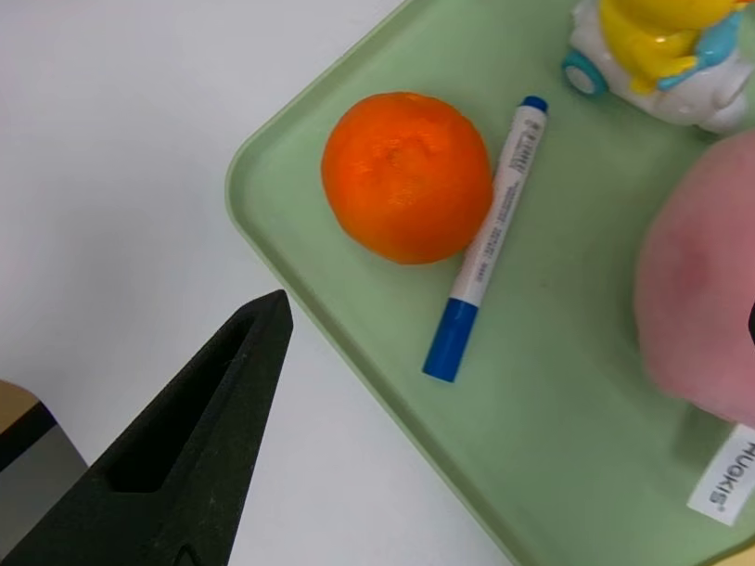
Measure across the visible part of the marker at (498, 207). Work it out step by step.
Real span ≈ 14.5 cm
Endpoints: (436, 378), (539, 98)
Span in the image = √((539 − 436)² + (378 − 98)²) = 298 px
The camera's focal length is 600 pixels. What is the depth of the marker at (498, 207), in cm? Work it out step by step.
Depth = focal length × real span / span in the image = 600 × 14.5 / 298 = 29.2 cm
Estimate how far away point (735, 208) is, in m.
0.211
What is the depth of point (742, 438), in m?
0.232
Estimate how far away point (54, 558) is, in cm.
6.4
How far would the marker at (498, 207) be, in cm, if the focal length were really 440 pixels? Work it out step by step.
Depth = focal length × real span / span in the image = 440 × 14.5 / 298 = 21.4 cm
